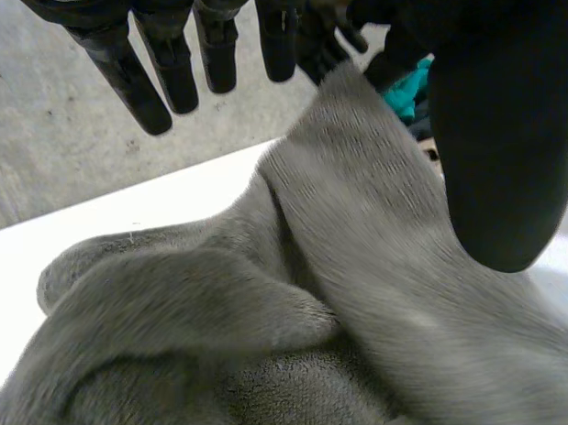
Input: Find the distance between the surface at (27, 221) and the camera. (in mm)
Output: 567 mm
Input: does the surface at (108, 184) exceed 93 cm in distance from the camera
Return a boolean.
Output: False
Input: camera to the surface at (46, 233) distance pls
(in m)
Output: 0.505 m
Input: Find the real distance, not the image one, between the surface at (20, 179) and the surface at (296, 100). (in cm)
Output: 63.0 cm
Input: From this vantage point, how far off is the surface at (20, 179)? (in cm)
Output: 55.7 cm
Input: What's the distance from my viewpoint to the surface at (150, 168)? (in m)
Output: 0.698 m
